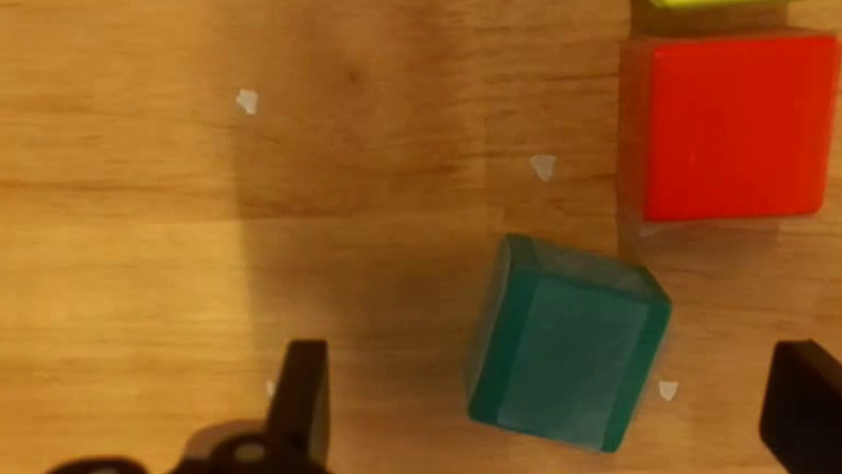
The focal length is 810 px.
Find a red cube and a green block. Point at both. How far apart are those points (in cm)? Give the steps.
Red cube: at (727, 96), depth ≈ 16.4 cm
Green block: at (569, 335), depth ≈ 18.2 cm
Gap across the image ≈ 5.6 cm
Depth gap = 18.2 − 16.4 = 1.8 cm
Straight-line distance = √(gap across the image² + depth gap²) = √(5.6² + 1.8²) = 5.9 cm
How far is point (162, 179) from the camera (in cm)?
20.7
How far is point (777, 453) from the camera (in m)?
0.16
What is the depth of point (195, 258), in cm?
21.3
